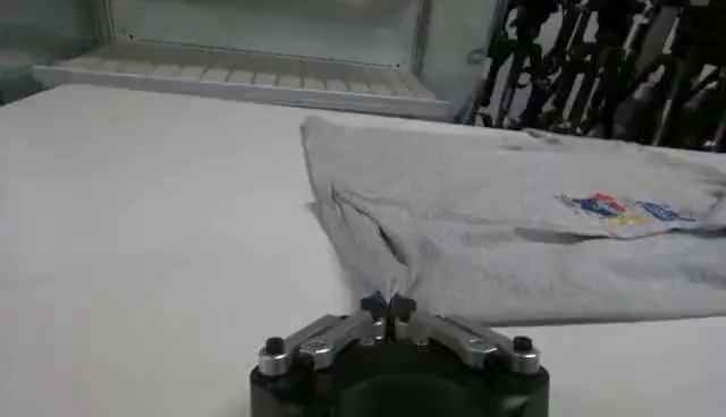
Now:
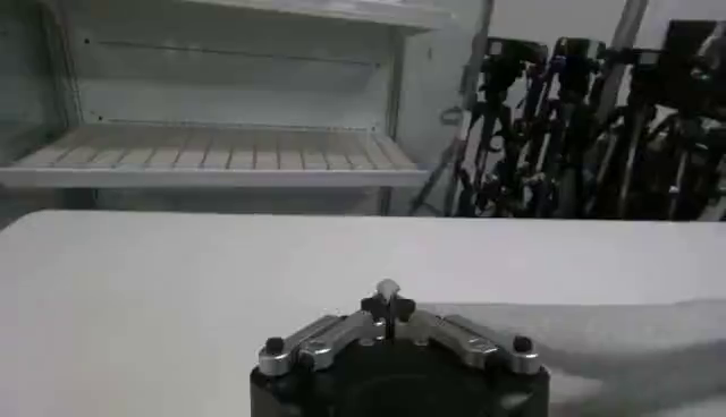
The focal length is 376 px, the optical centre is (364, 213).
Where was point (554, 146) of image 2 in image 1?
[584, 94]
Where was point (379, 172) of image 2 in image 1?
[399, 99]
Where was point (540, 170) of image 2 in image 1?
[567, 118]
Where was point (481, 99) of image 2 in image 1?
[512, 36]
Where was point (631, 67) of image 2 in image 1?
[679, 11]
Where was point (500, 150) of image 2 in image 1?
[527, 85]
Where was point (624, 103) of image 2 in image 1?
[667, 51]
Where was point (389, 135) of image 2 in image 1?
[414, 73]
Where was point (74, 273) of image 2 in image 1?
[104, 125]
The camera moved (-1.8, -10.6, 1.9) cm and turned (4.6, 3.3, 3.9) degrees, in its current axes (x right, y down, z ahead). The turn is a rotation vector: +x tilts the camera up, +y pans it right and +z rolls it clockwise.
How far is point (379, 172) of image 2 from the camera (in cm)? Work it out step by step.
In image 1: (399, 99)
Lens distortion: small
With the camera's turn undone = (399, 99) rotated by (-4.6, -3.3, -3.9) degrees = (370, 130)
Disparity in y = 130 − 172 = -42 px
Pixels from centre = 130 − 213 = -83 px
Depth = (focal length × move down − pixels from centre × move ahead) / disparity = (376 × (-10.6) − (-83) × 1.9) / (-42) = (-3985.6 − (-157.7)) / (-42) = -3827.9 / (-42) = 91.1 cm
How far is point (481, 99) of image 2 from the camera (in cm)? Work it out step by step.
In image 1: (512, 36)
Lens distortion: small
With the camera's turn undone = (512, 36) rotated by (-4.6, -3.3, -3.9) degrees = (472, 66)
Disparity in y = 66 − 99 = -33 px
Pixels from centre = 66 − 213 = -147 px
Depth = (focal length × move down − pixels from centre × move ahead) / disparity = (376 × (-10.6) − (-147) × 1.9) / (-33) = (-3985.6 − (-279.3)) / (-33) = -3706.3 / (-33) = 112.3 cm
